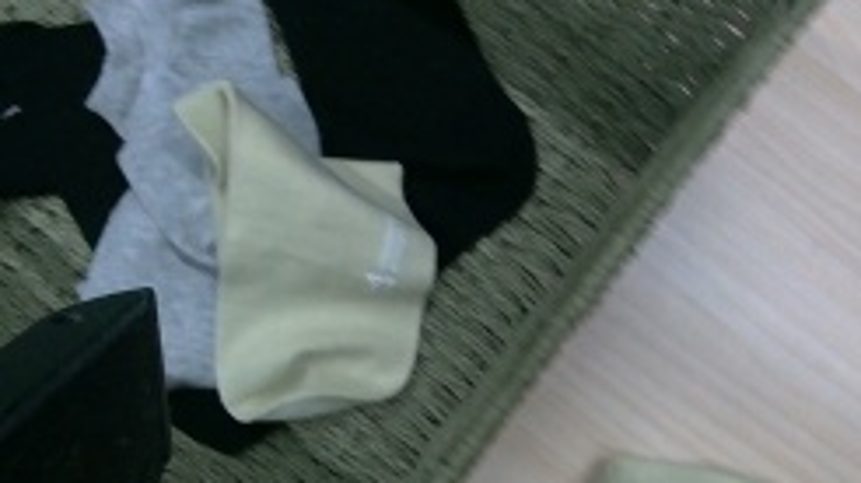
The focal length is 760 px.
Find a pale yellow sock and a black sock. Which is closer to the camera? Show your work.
Pale yellow sock: pixel (306, 271), depth ≈ 28.1 cm
Black sock: pixel (397, 43), depth ≈ 31.6 cm
Compare the depths: 28.1 < 31.6
Closer to the camera: pale yellow sock
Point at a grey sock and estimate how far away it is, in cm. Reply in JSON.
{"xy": [166, 43], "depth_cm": 30.0}
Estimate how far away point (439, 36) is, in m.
0.32
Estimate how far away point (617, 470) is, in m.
0.30
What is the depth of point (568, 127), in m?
0.32
